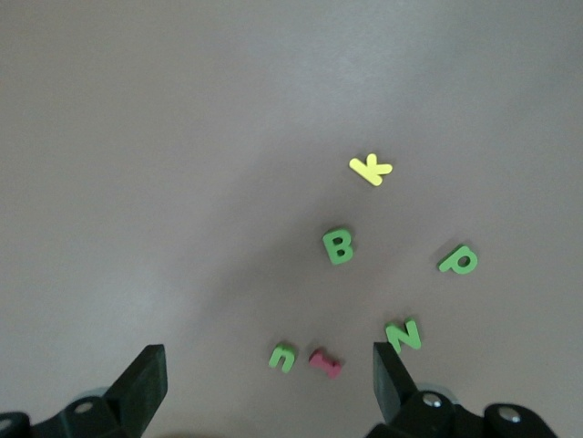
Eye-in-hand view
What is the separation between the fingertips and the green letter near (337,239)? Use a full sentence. Measured from the fingertips, the green letter near (337,239) is 180 millimeters away.
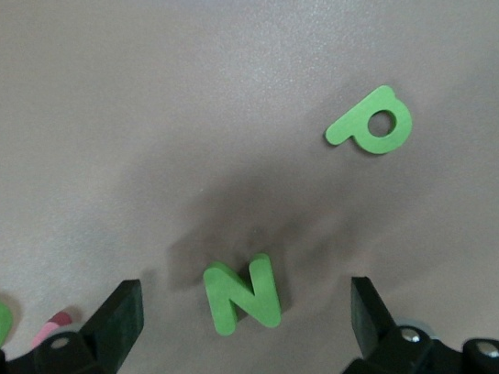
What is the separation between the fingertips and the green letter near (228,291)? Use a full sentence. Measured from the fingertips, the green letter near (228,291) is 13 millimeters away.
